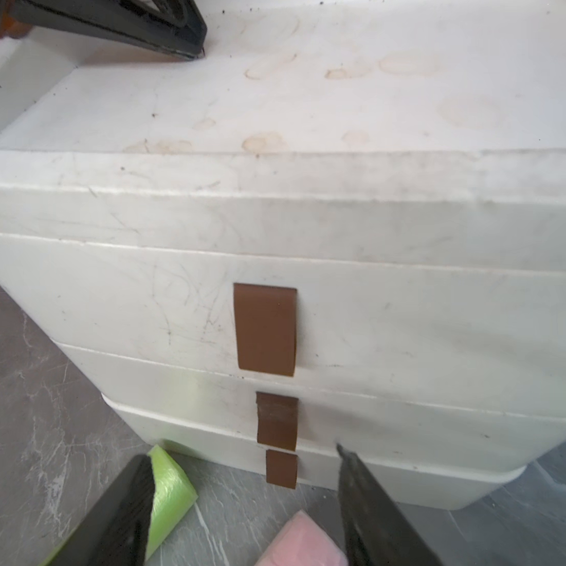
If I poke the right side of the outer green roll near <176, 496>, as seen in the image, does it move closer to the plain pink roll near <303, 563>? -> No
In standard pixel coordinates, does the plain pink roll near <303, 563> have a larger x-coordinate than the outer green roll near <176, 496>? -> Yes
